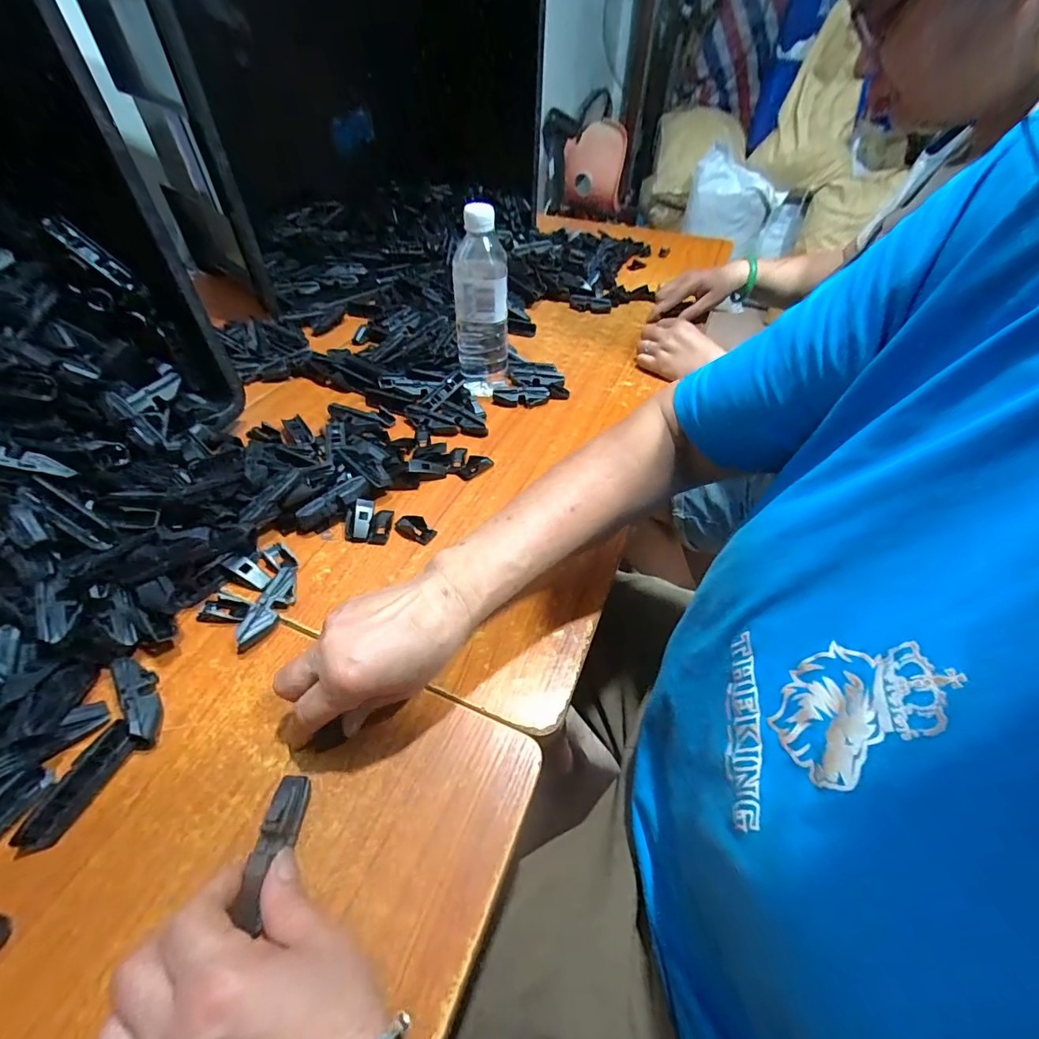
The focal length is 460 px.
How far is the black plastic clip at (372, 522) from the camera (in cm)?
44.7
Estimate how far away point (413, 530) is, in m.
0.45
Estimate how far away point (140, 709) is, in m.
0.32
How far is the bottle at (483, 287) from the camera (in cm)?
55.6
